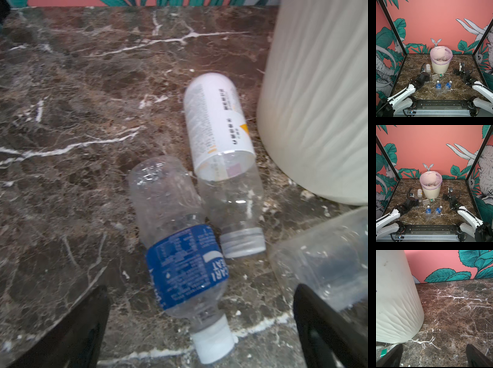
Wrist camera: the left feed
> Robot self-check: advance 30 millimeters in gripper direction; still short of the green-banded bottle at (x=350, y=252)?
yes
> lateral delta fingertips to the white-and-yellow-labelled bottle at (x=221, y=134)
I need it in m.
right 0.024 meters
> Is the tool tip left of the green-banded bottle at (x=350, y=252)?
yes
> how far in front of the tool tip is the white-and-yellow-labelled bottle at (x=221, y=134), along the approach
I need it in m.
0.136 meters
